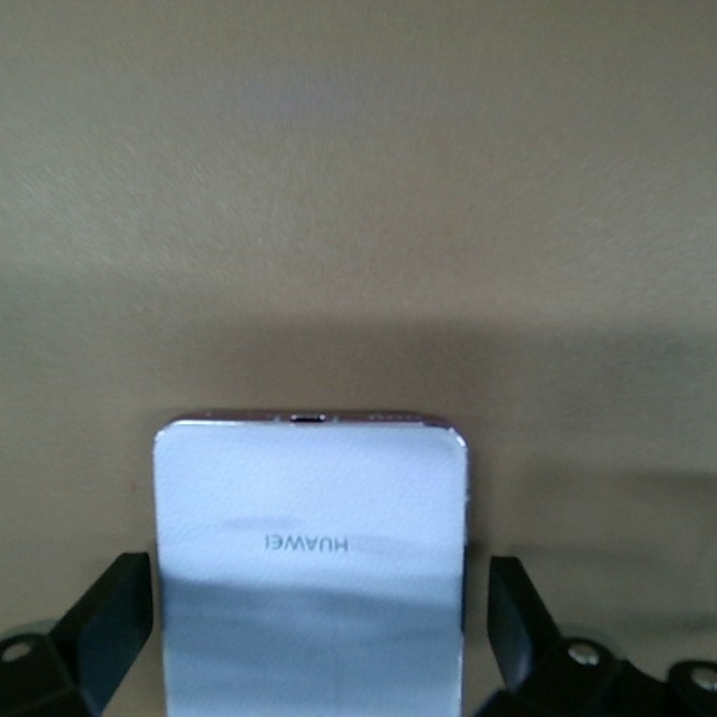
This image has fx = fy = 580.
which way in the cam pic up or down so the jaws face the phone at [308, 568] Answer: up
